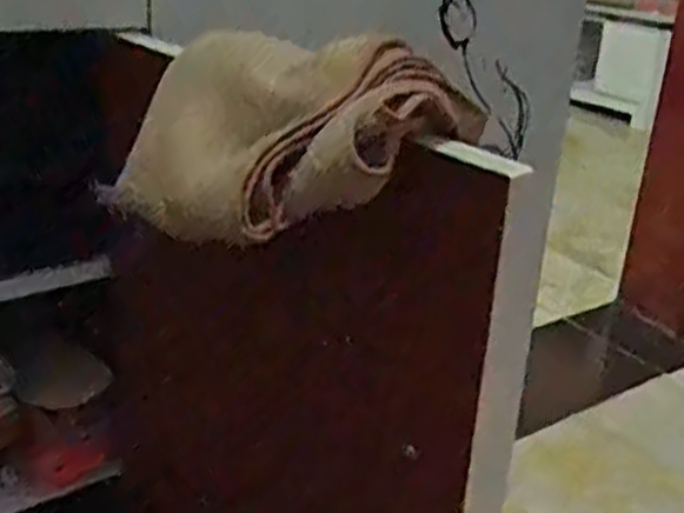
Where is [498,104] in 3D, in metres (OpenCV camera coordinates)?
(0.127, -0.124, 0.716)

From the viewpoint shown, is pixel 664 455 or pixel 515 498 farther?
pixel 664 455

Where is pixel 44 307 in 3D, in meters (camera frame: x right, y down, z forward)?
(-0.202, 0.035, 0.612)

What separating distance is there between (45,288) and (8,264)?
0.028m

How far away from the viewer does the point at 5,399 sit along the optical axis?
2.049ft

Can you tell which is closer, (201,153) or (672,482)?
(201,153)

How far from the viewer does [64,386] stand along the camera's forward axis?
2.050 ft

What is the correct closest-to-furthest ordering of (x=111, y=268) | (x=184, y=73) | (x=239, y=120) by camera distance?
(x=239, y=120) → (x=184, y=73) → (x=111, y=268)

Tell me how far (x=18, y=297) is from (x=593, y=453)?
1.363 m

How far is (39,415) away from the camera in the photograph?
627 millimetres

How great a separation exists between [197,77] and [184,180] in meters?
0.053

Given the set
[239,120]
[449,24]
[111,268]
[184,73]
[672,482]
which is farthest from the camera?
[672,482]

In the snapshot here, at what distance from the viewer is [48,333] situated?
0.616m

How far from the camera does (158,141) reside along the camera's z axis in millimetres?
404

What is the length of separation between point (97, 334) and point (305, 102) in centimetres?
31.9

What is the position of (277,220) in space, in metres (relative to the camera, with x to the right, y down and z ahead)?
(-0.025, -0.014, 0.340)

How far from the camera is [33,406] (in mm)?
626

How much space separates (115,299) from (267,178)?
302 mm

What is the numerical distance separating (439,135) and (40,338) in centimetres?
37.4

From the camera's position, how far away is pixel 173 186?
0.384m

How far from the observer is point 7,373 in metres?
0.621

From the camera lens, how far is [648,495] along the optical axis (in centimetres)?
166.5

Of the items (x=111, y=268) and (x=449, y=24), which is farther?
(x=449, y=24)
